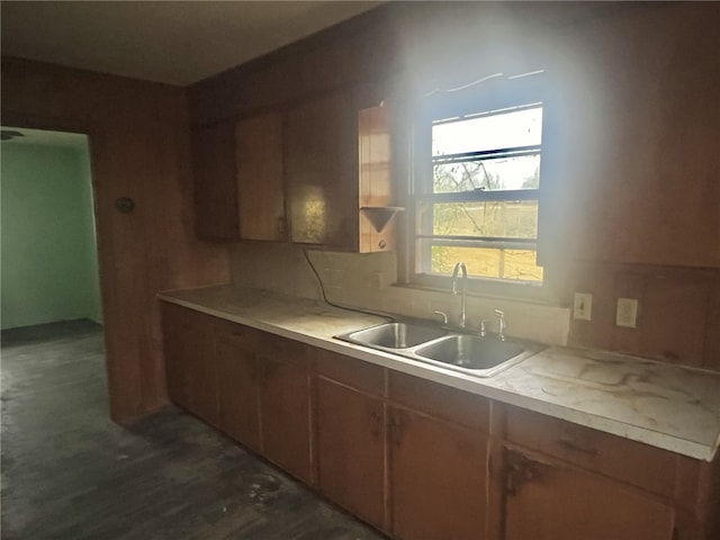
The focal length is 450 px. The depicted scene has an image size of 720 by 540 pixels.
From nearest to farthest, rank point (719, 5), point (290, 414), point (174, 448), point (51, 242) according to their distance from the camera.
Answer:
1. point (719, 5)
2. point (290, 414)
3. point (174, 448)
4. point (51, 242)

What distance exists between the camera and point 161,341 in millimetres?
3479

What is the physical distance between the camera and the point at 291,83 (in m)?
2.62

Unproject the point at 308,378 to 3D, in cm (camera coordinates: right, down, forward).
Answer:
(-26, 55, 226)

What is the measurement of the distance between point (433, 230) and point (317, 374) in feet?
3.25

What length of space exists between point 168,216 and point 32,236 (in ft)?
12.2

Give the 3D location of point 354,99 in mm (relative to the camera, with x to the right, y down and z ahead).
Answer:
(-26, -866, 2285)

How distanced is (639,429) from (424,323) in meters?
1.22

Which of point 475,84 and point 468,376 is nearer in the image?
point 468,376

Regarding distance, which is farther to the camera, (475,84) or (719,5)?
(475,84)

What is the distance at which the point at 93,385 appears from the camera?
394cm

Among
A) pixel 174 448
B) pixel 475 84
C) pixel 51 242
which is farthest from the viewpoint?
pixel 51 242

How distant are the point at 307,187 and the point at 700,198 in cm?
182

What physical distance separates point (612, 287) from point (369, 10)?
1.63 meters

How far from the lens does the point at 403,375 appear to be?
6.01 feet

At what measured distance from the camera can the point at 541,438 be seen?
145cm

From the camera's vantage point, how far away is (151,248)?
3363mm

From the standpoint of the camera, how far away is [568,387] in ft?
4.88

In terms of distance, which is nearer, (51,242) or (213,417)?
(213,417)

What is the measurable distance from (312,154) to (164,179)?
1487 millimetres

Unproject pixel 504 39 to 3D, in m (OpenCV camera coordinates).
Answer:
(0.58, -0.93, 1.81)

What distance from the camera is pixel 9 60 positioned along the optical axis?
2.71m

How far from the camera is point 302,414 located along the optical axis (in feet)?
7.66
